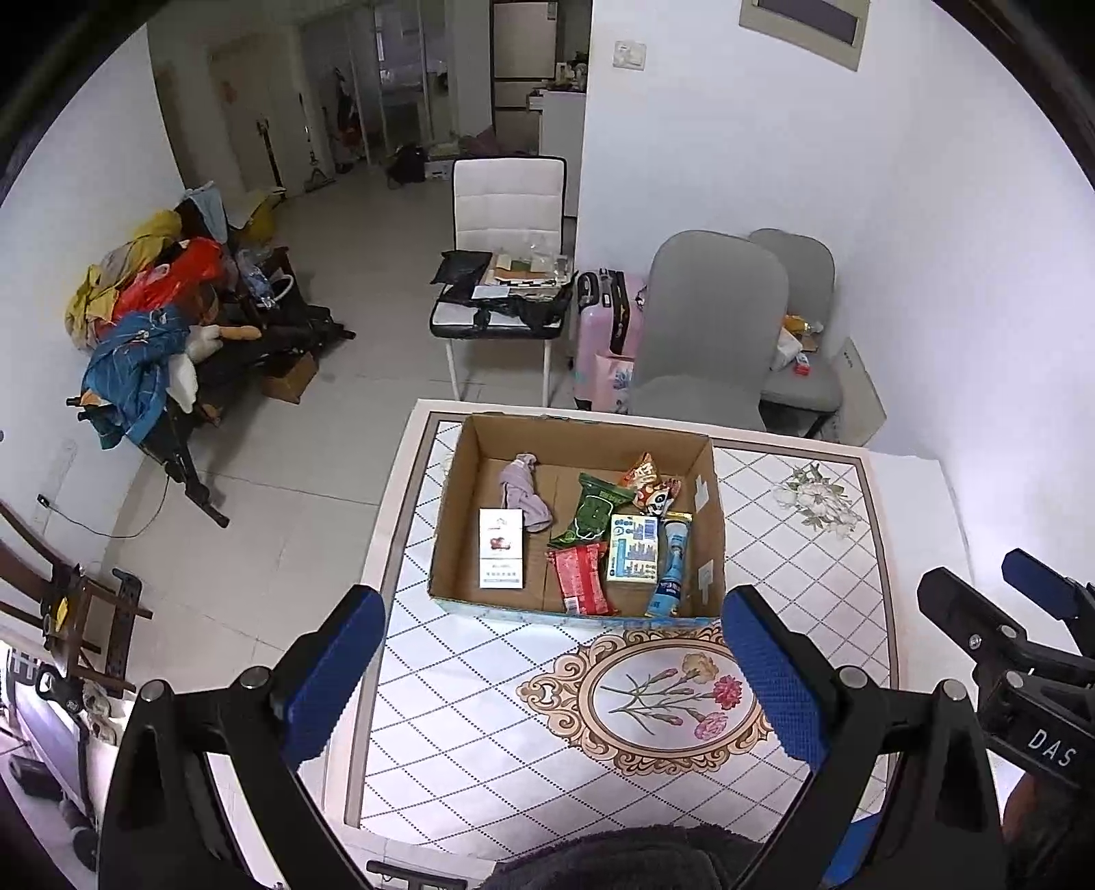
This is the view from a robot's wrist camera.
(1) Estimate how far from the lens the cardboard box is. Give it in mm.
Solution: 500 millimetres.
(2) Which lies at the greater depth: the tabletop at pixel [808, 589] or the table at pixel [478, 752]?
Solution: The tabletop.
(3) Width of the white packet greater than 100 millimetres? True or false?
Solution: False.
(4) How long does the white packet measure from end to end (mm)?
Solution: 105 millimetres.
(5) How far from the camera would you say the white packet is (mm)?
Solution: 529 millimetres.
